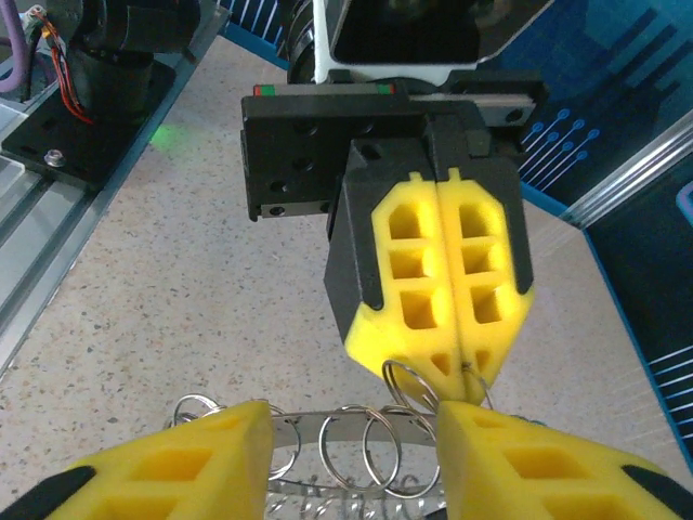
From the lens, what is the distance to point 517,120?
0.479 feet

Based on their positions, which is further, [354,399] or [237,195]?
[237,195]

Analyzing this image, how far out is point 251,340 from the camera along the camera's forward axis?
0.327 meters

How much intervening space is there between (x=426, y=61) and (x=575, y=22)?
634mm

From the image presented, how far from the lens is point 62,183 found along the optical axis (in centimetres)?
32.3

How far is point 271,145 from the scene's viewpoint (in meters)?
0.124

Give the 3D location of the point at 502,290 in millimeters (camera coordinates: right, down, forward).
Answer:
(43, 7, 117)

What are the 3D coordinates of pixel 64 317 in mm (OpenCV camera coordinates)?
(-182, 34, 269)

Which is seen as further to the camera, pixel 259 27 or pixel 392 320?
pixel 259 27

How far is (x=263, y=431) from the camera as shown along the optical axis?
0.274 feet

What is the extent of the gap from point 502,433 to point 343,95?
99 millimetres

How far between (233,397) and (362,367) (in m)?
0.115

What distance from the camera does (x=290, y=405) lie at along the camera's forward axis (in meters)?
0.312

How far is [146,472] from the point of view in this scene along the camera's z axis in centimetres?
6.7

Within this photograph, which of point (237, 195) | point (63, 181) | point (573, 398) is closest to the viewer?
point (63, 181)

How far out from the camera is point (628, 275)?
72.8 centimetres

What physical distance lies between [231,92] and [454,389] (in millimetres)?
483
